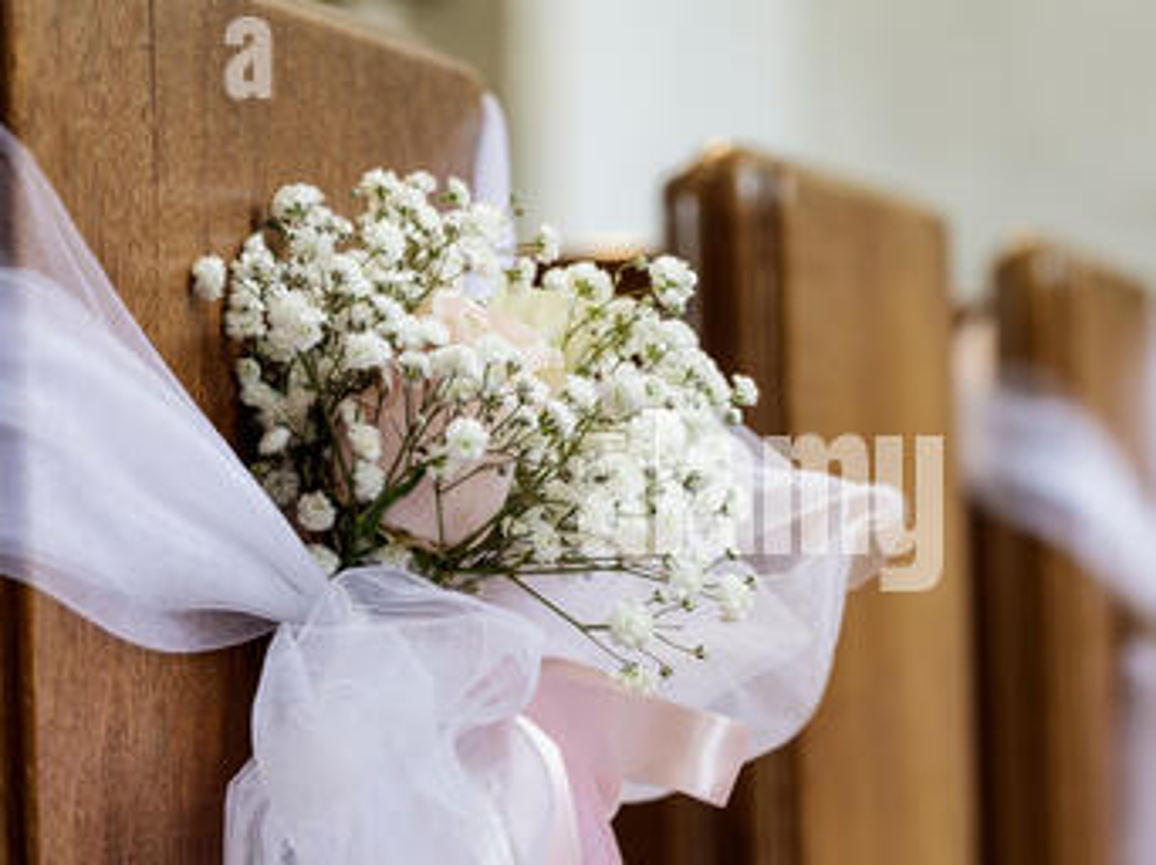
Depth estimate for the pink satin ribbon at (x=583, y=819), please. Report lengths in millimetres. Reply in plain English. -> The pink satin ribbon at (x=583, y=819) appears at a camera distance of 939 millimeters.
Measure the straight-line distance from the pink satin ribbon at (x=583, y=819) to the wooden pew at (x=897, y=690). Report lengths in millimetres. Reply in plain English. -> The estimated distance from the wooden pew at (x=897, y=690) to the pink satin ribbon at (x=583, y=819) is 379 millimeters.
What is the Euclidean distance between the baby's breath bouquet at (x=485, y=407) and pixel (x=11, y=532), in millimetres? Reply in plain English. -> distance from the baby's breath bouquet at (x=485, y=407) to pixel (x=11, y=532) is roughly 165 millimeters
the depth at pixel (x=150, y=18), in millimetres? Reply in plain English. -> From the lens, pixel (x=150, y=18) is about 894 millimeters away.
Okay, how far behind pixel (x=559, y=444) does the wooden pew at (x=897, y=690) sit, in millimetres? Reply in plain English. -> Measured from the camera, the wooden pew at (x=897, y=690) sits behind pixel (x=559, y=444) by 401 millimeters.
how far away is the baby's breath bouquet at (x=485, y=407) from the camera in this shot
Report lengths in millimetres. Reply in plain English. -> The baby's breath bouquet at (x=485, y=407) lies at roughly 885 millimeters from the camera.
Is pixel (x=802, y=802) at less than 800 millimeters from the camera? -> no
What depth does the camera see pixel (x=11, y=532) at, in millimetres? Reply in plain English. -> The camera's distance to pixel (x=11, y=532) comes out to 850 millimeters.
